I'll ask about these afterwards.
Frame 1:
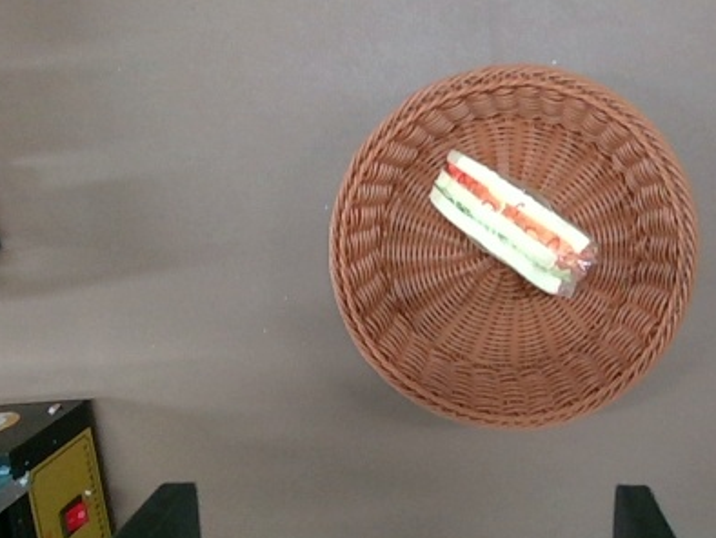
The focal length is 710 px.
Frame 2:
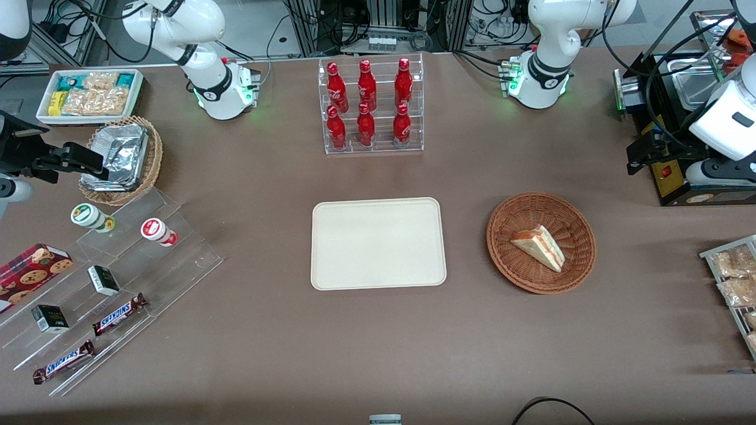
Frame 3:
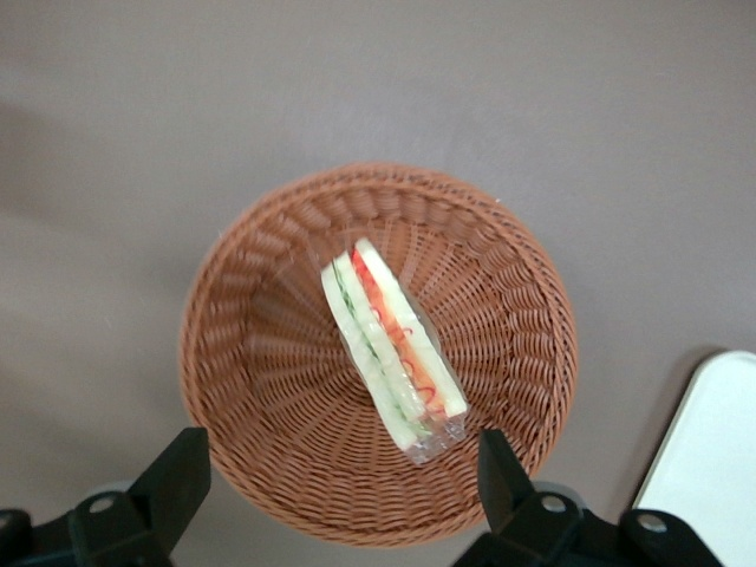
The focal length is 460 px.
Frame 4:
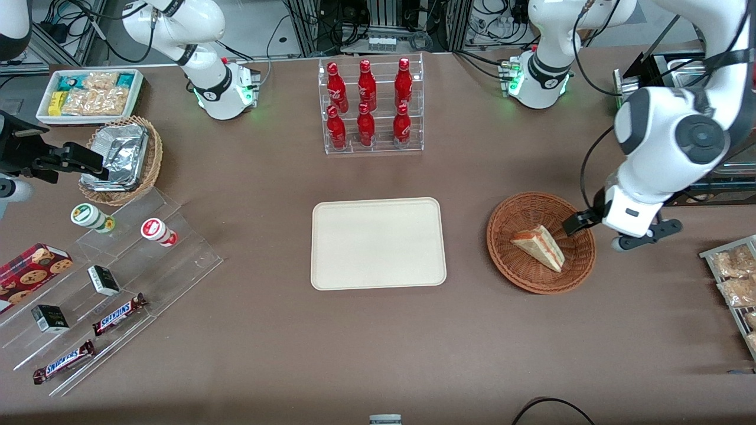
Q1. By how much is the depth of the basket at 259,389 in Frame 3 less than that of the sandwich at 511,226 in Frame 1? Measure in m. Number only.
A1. 0.130

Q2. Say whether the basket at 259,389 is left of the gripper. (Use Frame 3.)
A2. Yep

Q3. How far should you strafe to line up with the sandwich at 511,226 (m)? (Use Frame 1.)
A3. right by 0.048

